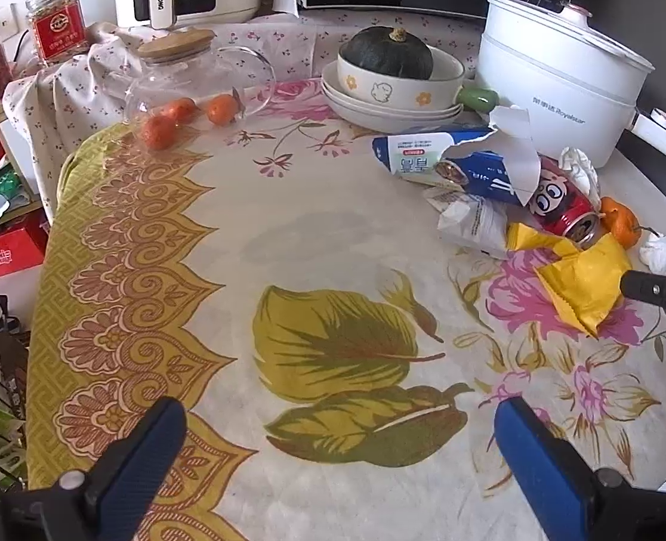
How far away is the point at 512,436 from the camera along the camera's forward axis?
0.092 meters

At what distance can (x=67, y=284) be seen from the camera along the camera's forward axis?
0.248 meters

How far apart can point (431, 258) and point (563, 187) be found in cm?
13.9

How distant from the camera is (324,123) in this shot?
408mm

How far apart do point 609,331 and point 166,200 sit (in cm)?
40.1

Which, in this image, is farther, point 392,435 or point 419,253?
point 419,253

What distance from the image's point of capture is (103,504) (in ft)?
0.183

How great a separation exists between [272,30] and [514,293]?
1.490 ft

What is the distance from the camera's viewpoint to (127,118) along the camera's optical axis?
1.087ft

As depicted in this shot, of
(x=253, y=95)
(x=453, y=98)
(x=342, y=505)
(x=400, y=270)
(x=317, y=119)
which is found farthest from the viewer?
(x=253, y=95)

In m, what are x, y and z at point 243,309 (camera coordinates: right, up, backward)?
(-0.060, -0.025, -0.240)

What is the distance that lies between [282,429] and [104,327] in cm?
14.9

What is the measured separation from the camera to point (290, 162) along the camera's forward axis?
1.156ft

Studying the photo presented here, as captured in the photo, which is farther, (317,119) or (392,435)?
(317,119)

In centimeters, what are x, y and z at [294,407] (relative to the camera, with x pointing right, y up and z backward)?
(-2.2, -7.7, -19.7)

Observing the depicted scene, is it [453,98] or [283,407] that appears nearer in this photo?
[283,407]

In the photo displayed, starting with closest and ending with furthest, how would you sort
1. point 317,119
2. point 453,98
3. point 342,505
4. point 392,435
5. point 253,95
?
point 342,505 → point 392,435 → point 453,98 → point 317,119 → point 253,95

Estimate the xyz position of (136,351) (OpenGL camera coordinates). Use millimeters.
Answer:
(-130, -52, -214)

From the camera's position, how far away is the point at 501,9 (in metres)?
0.308

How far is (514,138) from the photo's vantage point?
0.255m

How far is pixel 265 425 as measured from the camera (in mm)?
189

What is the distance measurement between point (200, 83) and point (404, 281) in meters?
0.287

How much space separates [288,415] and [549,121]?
39.6 cm
